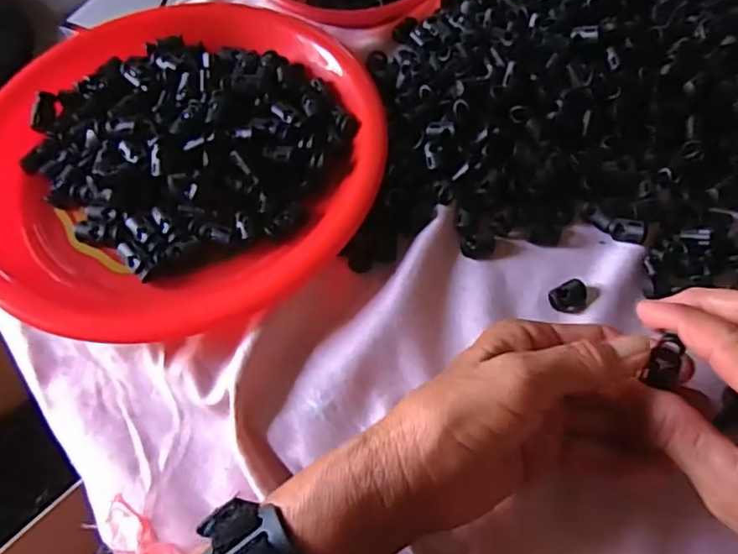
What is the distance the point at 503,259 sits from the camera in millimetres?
349

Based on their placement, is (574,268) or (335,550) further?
(574,268)

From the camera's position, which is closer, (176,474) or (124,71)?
(176,474)

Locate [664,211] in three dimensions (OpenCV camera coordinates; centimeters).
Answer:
(17.9, -4.0, 34.5)

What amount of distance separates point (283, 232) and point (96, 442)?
15.4cm

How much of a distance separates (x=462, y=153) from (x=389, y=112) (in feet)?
0.183

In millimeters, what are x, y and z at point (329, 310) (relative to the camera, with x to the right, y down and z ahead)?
(-22, 18, 342)

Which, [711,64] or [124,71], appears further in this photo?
[124,71]

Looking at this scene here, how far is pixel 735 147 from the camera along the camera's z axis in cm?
35.7

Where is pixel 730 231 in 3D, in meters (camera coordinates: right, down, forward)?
(0.216, -0.028, 0.338)

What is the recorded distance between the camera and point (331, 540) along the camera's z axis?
0.236 meters

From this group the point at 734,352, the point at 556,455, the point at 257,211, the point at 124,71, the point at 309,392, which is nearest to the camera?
the point at 734,352

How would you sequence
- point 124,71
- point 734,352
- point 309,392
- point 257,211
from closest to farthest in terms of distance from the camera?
point 734,352 < point 309,392 < point 257,211 < point 124,71

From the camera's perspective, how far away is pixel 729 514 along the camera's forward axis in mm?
225

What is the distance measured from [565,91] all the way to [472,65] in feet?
0.209

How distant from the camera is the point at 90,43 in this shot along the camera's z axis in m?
0.422

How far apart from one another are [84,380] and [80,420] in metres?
0.023

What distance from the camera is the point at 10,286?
1.116 feet

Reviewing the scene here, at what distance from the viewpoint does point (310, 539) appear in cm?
23.5

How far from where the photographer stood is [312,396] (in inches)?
12.37

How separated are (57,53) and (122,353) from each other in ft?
0.720

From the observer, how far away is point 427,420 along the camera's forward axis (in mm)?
233

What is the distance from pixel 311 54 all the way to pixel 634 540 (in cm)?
35.6
